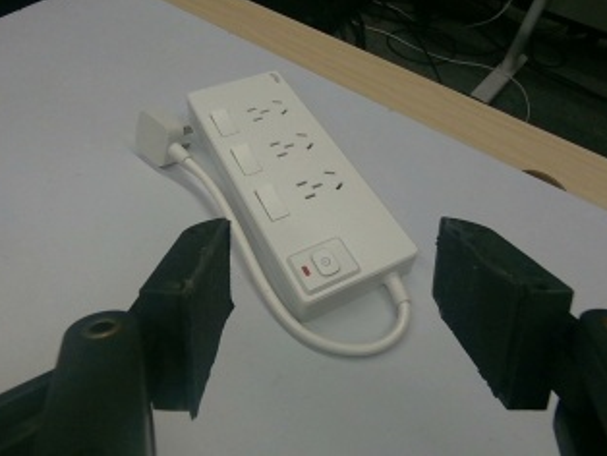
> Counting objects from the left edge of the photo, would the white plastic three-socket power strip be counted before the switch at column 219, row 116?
no
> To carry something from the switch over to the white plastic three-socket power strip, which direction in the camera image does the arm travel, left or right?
right
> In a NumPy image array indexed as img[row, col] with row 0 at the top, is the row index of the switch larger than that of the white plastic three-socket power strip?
no
